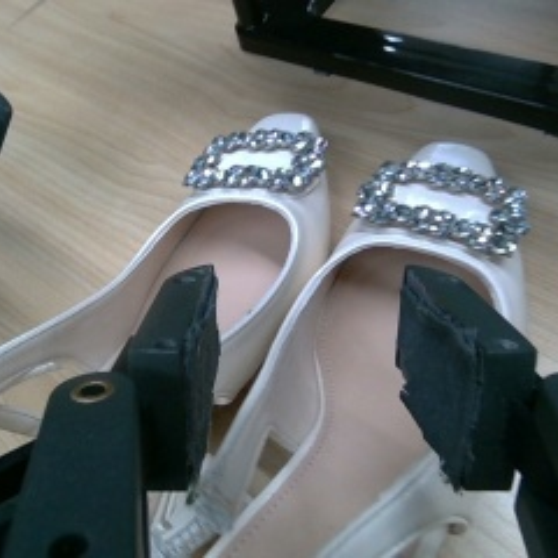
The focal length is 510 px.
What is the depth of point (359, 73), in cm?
27.3
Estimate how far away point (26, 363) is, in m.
0.152
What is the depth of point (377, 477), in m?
0.176
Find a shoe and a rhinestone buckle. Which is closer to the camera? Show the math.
Shoe: at (326, 424), depth ≈ 18.9 cm
Rhinestone buckle: at (494, 238), depth ≈ 16.3 cm
Comparison: 16.3 < 18.9
Closer to the camera: rhinestone buckle
